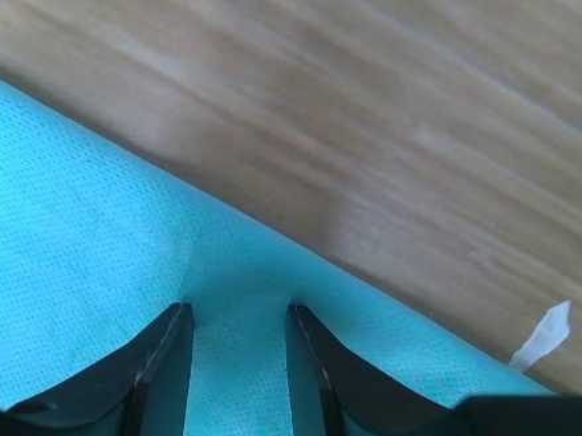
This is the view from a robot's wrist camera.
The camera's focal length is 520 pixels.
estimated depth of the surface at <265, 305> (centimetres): 14.7
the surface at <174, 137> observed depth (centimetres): 13.8
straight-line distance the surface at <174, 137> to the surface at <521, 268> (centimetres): 10.5
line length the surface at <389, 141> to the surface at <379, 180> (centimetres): 1.1
